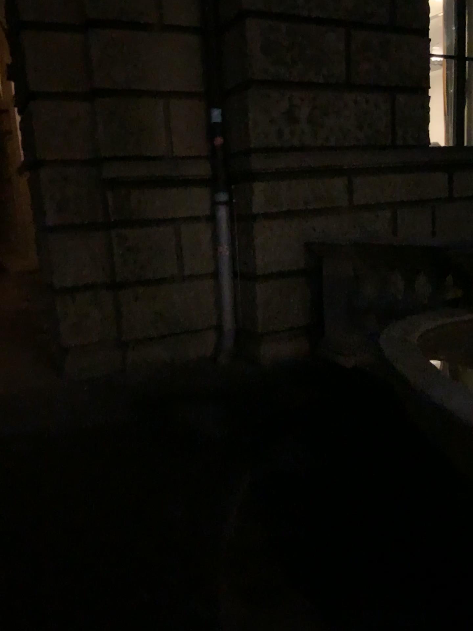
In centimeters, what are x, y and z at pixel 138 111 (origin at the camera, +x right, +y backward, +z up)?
(-80, -429, 161)

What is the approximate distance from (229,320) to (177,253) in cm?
77

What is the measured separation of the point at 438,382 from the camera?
1757 millimetres

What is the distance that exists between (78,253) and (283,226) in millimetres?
1730

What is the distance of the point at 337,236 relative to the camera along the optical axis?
4.69 metres

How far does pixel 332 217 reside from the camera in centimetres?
466

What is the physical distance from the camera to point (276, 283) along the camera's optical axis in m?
4.52

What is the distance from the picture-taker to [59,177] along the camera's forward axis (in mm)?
4223

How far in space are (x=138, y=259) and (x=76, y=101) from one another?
1330 millimetres

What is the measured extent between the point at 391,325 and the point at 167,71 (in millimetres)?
3010

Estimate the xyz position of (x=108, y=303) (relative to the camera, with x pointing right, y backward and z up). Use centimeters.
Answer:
(-109, -452, 5)

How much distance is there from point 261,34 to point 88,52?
1.36m

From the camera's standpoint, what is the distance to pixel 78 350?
4543mm

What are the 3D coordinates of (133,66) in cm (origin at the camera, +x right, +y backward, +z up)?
(-82, -421, 194)

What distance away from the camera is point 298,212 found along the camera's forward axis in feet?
14.9

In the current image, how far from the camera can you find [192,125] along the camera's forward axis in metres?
4.46

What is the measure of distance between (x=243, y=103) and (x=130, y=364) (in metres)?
2.38

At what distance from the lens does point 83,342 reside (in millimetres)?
4535
